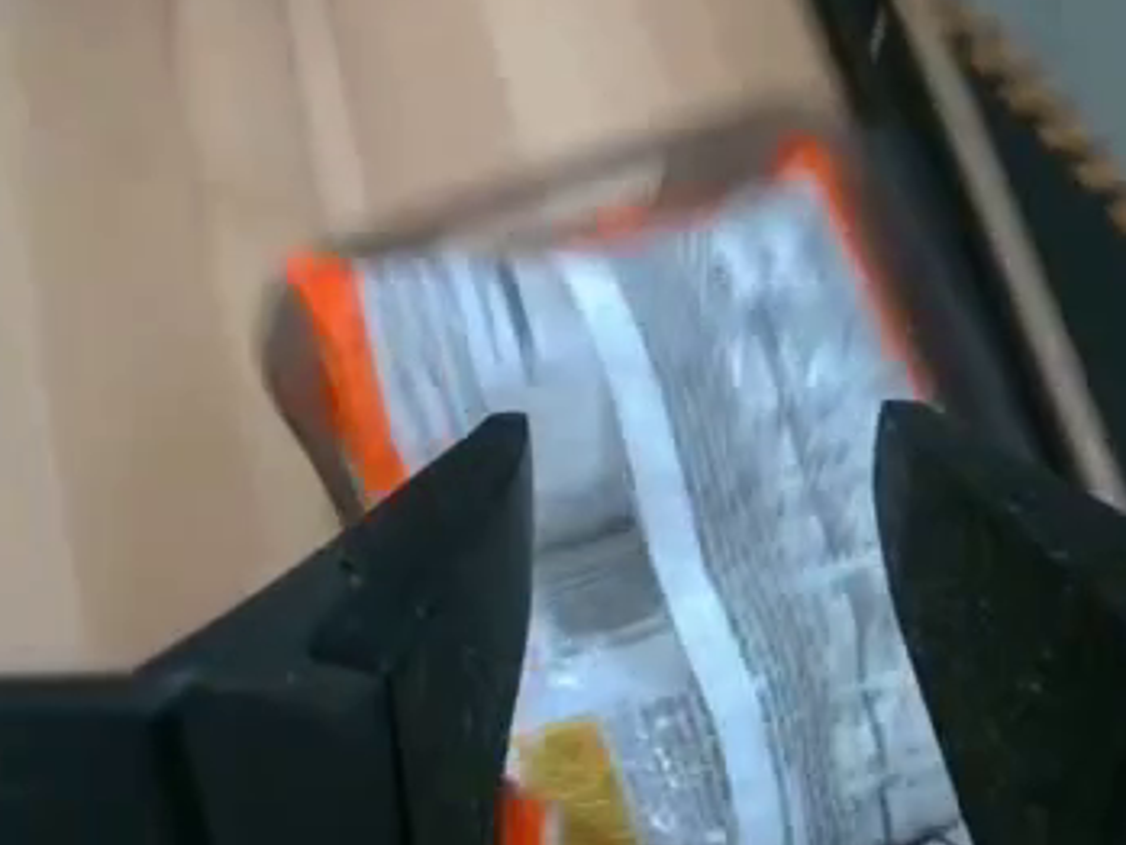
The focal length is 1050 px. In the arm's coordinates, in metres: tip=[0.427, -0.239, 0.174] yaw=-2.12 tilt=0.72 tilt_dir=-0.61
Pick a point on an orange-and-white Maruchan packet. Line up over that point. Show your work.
Orange-and-white Maruchan packet: pixel (646, 414)
Where the gripper would land: (631, 553)
Offset right in the image: about 0.003 m
Offset up in the image: about 0.023 m
Image right, in the arm's axes = (cos(yaw), sin(yaw)) = (cos(-2.12), sin(-2.12)) = (-0.522, -0.853)
Image up, in the arm's axes = (-sin(yaw), cos(yaw)) = (0.853, -0.522)
Move = offset right * image right + offset up * image up = 0.003 * (-0.522, -0.853) + 0.023 * (0.853, -0.522) = (0.018, -0.015) m
Goal = tip + move = (0.427, -0.239) + (0.018, -0.015) = (0.445, -0.254) m
Distance to move = sqrt(0.018^2 + (-0.015)^2) = 0.023 m
Lined up before the move (within 0.02 m)? 0.023 >= 0.02, so no
